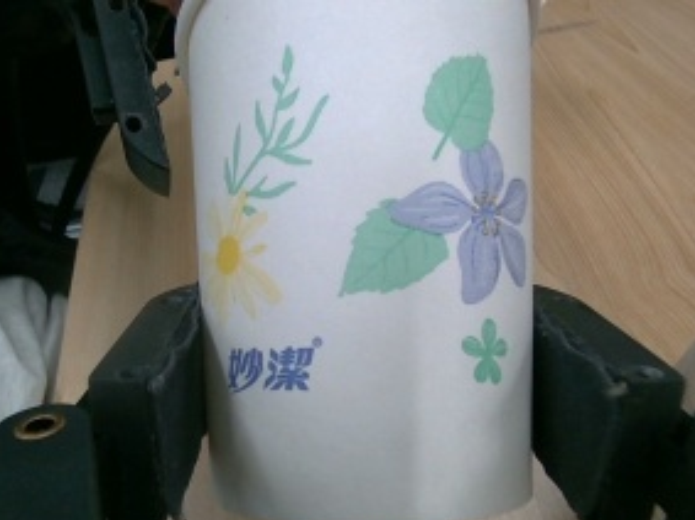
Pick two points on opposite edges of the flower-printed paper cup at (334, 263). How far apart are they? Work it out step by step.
Actual size ≈ 5.0 cm
Edges: (200, 263), (529, 263)
Size in the image = 529 − 200 = 329 px
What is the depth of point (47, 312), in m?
0.309
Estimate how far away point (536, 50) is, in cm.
40.5
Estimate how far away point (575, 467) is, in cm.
7.5
